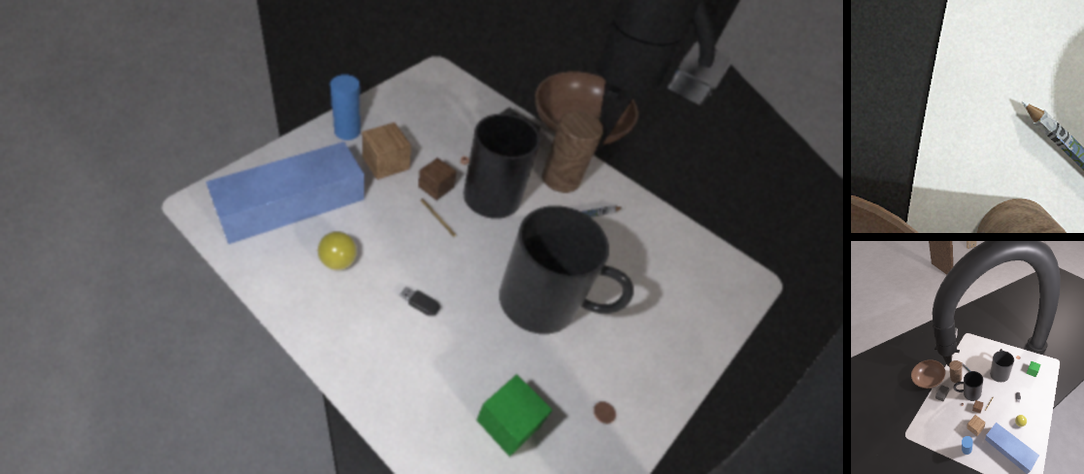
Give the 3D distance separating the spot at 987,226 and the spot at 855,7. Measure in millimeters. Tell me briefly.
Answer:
I'd say 147 millimeters.
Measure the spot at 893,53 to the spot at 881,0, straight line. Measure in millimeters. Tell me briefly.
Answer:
roughly 34 millimeters
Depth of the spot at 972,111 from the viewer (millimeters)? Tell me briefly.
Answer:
153 millimeters.
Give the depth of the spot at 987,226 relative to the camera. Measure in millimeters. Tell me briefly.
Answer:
Around 142 millimeters.
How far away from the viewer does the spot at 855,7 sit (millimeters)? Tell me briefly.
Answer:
Looks like 146 millimeters.
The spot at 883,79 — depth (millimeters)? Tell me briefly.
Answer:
150 millimeters or so.
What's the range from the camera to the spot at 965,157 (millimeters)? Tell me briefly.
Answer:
Roughly 154 millimeters from the viewpoint.
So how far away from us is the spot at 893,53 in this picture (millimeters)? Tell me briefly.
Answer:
The camera is 150 millimeters from the spot at 893,53.
